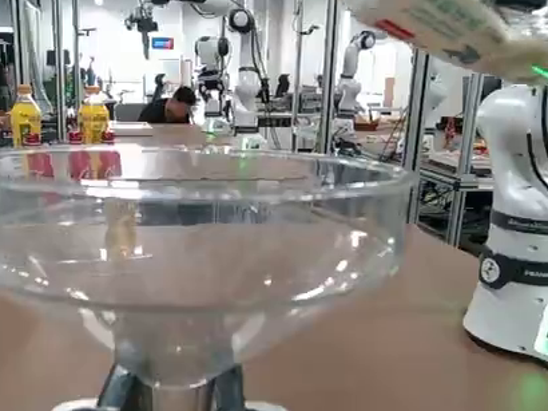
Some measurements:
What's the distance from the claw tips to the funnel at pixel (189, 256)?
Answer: About 2.8 inches from the funnel at pixel (189, 256).
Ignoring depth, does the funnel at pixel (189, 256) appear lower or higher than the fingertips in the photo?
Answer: In the photo, the funnel at pixel (189, 256) appears higher than the fingertips.
